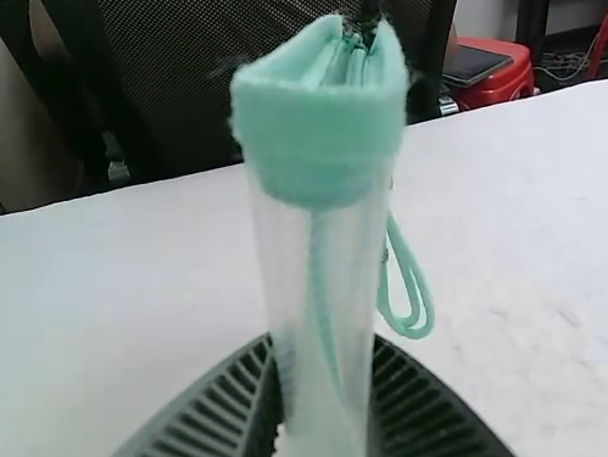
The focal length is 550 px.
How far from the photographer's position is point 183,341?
35.1 centimetres

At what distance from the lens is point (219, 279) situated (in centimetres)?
38.9

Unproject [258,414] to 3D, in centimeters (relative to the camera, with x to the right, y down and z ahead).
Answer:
(-0.8, 3.4, 10.1)

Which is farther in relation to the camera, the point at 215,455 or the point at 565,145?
the point at 565,145

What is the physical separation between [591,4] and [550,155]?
1834 millimetres

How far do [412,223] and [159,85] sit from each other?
41.6 cm

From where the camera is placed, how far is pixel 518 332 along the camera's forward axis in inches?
11.75

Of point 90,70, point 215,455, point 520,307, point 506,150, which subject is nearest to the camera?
point 215,455

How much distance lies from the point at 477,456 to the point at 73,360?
327 mm

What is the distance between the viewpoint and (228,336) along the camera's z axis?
0.345 metres

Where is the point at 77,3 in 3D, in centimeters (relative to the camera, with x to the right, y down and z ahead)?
(-23.3, -23.2, 58.8)

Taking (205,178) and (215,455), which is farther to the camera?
(205,178)

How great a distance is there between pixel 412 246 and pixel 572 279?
102mm

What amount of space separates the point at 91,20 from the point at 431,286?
1.578ft

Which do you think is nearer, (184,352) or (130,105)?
(184,352)

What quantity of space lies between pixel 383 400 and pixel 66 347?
0.317 m

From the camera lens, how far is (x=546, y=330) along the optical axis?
0.295 meters

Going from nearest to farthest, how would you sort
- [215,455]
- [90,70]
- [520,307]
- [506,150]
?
[215,455]
[520,307]
[506,150]
[90,70]

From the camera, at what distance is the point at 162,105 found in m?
0.695

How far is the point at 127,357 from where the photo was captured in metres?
0.352

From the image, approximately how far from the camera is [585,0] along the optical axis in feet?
6.155

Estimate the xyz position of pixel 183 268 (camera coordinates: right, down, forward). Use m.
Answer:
(-0.088, 0.029, 0.408)

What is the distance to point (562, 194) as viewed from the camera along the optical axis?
0.378 meters
